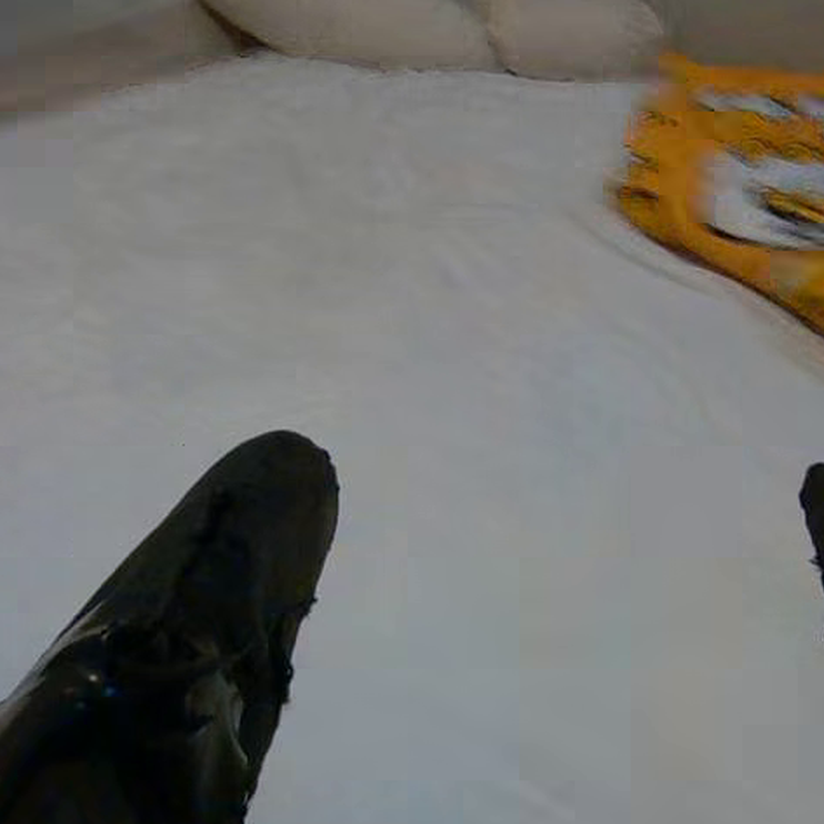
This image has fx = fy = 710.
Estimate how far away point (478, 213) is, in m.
0.658
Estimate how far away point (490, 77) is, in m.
1.064
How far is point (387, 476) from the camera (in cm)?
37.0
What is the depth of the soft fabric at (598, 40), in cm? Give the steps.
Actual size: about 25.9 cm
Endpoints: (492, 40), (661, 40)
Apparent size = 661 - 492 = 169 px
Depth = focal length * actual size / apparent size = 710 * 25.9 / 169 = 108.8 cm
